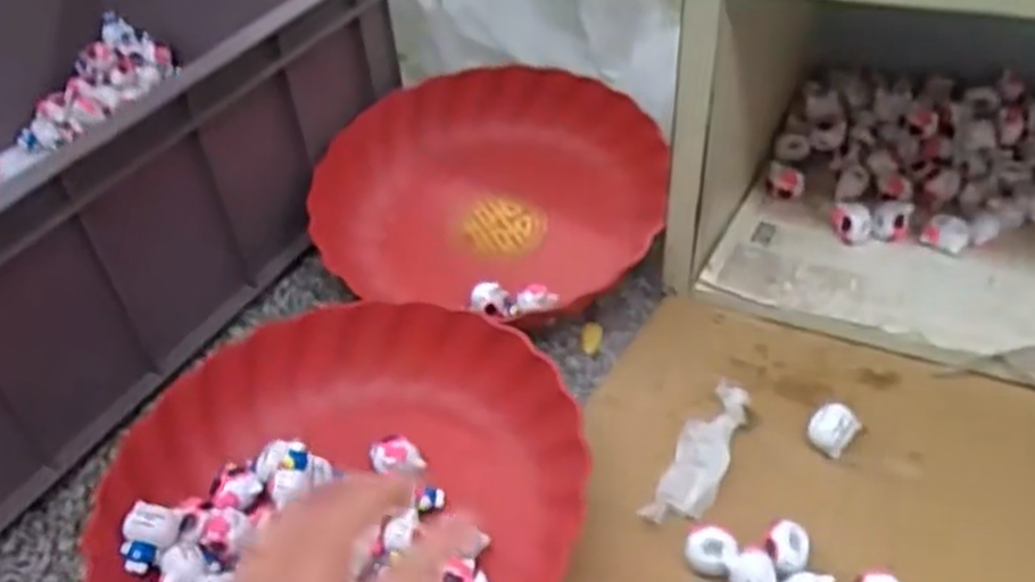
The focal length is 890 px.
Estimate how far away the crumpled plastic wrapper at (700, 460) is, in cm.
47.0
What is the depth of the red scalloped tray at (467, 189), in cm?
62.4
